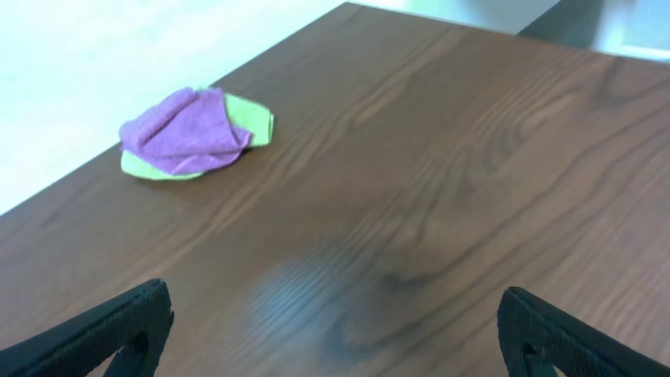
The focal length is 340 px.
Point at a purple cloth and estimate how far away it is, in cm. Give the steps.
Location: (182, 136)
Edges: (148, 162), (226, 113)
Apparent span = √((226 − 148)² + (162 − 113)²) = 92 px
Real span ≈ 12.4 cm
Depth = focal length × real span / apparent span = 340 × 12.4 / 92 = 45.8 cm
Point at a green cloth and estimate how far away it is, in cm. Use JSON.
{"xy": [249, 115], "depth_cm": 49.2}
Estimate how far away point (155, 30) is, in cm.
59.0
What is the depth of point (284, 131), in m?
0.494
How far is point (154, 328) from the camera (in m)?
0.087
